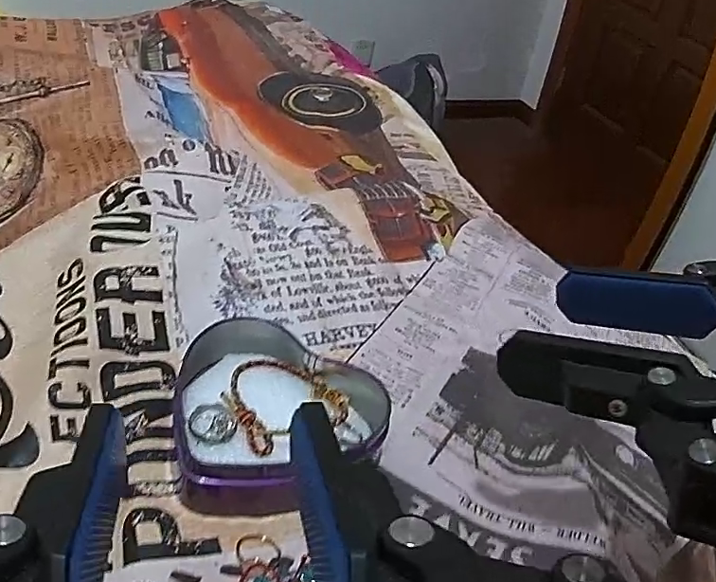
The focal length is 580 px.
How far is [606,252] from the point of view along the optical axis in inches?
67.35

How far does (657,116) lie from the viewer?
1.762 meters

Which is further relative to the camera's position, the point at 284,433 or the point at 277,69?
the point at 277,69

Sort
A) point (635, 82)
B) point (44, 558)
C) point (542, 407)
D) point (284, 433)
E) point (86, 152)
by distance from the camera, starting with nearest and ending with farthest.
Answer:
point (44, 558) → point (284, 433) → point (542, 407) → point (86, 152) → point (635, 82)

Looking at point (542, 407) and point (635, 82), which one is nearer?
point (542, 407)

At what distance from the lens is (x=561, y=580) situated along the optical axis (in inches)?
2.89

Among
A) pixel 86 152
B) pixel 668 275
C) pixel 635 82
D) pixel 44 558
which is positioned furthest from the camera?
pixel 635 82

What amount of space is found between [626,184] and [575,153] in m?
0.264

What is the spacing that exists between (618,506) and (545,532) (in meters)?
0.056

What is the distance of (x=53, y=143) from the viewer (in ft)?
1.634

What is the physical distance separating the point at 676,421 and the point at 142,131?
1.728 ft

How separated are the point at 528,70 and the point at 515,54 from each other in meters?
0.125

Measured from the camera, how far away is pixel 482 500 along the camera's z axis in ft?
0.865

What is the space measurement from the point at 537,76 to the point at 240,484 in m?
2.329

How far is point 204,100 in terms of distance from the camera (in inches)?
25.35

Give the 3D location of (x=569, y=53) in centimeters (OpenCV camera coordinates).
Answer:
(85.9, -87.5, 201.3)

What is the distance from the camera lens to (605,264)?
1647mm

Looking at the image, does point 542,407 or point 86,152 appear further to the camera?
point 86,152

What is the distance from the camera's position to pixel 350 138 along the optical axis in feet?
2.247

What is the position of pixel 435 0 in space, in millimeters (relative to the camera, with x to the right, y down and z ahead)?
(303, -950, 1775)

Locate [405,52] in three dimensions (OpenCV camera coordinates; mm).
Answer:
(191, -790, 1855)

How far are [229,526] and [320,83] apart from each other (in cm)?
63.3

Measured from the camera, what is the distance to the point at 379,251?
1.343ft
